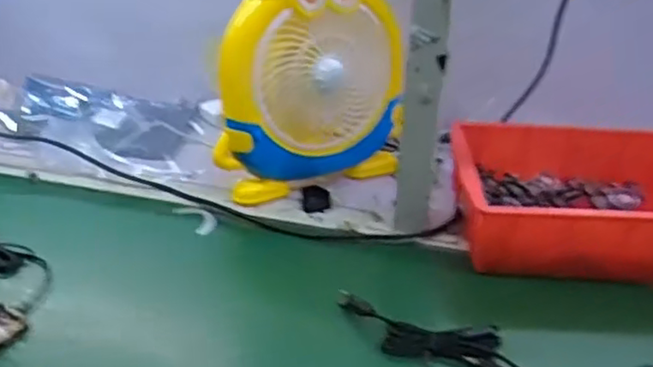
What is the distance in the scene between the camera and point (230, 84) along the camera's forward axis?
0.733 m

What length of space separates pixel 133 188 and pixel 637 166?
597 millimetres

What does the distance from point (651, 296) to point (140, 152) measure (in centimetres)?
62.9

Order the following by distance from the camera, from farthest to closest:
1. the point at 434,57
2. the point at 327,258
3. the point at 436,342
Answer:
1. the point at 327,258
2. the point at 434,57
3. the point at 436,342

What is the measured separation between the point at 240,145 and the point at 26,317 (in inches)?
11.81

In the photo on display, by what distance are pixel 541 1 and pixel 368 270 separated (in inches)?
14.73

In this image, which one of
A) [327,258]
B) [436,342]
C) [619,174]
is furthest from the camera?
[619,174]

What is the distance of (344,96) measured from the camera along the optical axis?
2.476 feet

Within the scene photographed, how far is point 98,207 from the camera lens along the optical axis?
0.744m

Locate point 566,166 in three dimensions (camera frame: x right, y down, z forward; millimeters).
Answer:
(295, -21, 833)

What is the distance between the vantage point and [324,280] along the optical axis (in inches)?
27.43

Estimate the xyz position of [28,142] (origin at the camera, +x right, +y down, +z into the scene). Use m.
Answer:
(-0.428, -0.058, 0.894)

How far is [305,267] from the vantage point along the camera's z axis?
70.5 centimetres

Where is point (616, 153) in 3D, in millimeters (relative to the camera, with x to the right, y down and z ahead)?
(337, -35, 790)

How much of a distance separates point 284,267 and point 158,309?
0.464 feet

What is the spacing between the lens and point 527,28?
0.797m

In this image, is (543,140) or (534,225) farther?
(543,140)

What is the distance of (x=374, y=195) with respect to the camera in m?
0.817

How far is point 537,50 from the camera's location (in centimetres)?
79.1

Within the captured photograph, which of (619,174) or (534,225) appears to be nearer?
(534,225)

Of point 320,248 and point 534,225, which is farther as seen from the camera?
point 320,248

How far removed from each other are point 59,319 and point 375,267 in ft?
1.081

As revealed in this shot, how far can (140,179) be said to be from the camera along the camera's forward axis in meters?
0.819
